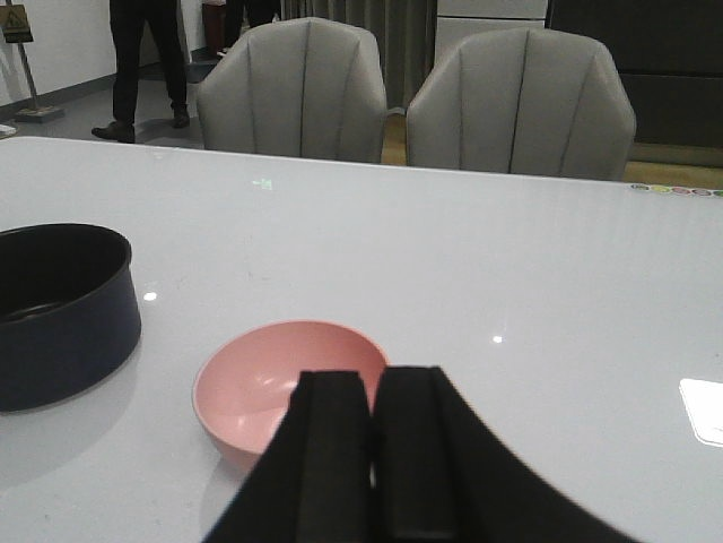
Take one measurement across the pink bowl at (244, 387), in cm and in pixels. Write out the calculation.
Actual size ≈ 12.8 cm
Edge pixels: (203, 425), (366, 337)
Size in the image = √((366 − 203)² + (425 − 337)²) = 185 px
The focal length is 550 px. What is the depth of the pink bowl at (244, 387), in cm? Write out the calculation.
Distance from the camera = focal length × actual size ÷ size in the image = 550 × 12.8 ÷ 185 = 38.1 cm
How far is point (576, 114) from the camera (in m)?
1.172
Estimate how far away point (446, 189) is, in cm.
82.8
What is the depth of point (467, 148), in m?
1.269
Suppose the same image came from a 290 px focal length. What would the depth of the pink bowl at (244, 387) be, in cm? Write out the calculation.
Distance from the camera = focal length × actual size ÷ size in the image = 290 × 12.8 ÷ 185 = 20.1 cm
